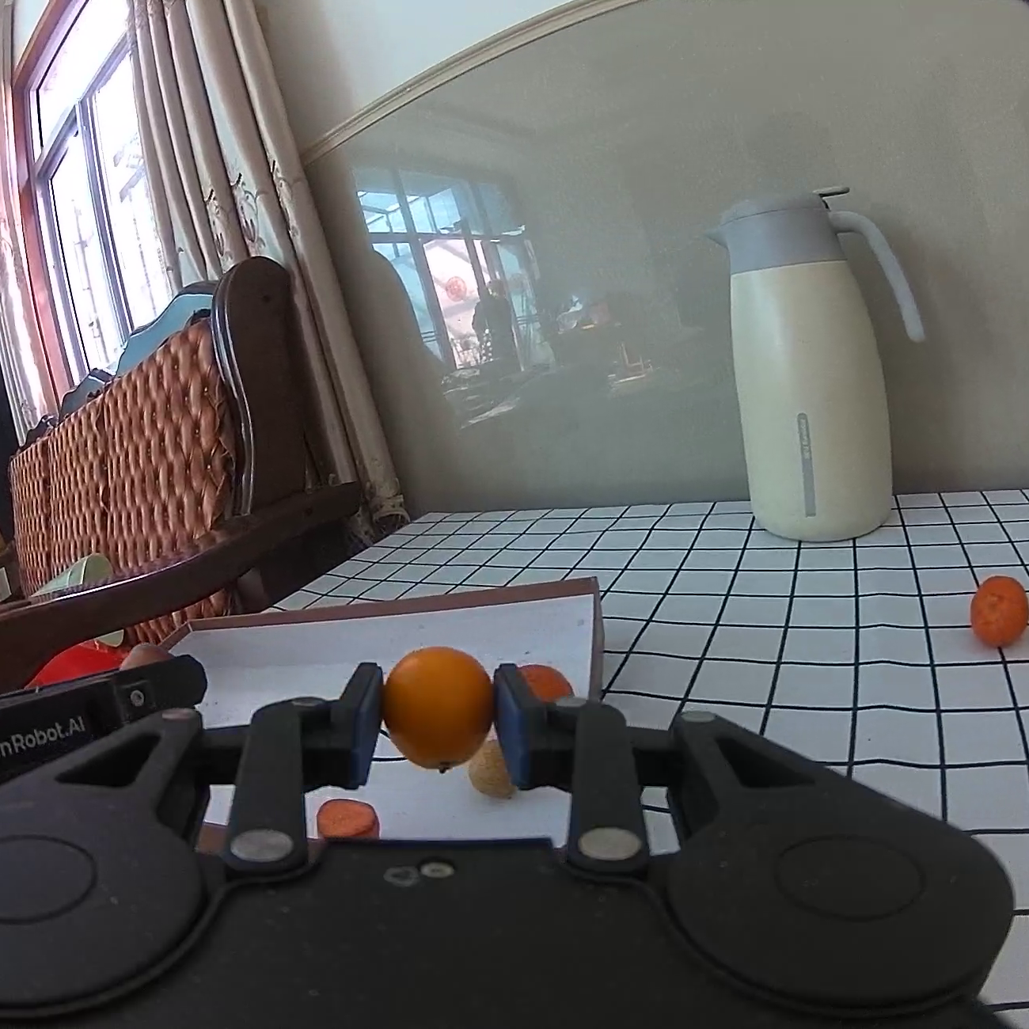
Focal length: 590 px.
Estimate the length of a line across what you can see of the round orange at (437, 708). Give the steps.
True size ≈ 2.8 cm
Opposite edges: (437, 647), (437, 768)
Apparent size = 768 − 647 = 121 px
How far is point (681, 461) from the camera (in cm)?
57.9
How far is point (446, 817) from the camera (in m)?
0.251
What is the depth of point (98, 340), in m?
1.679
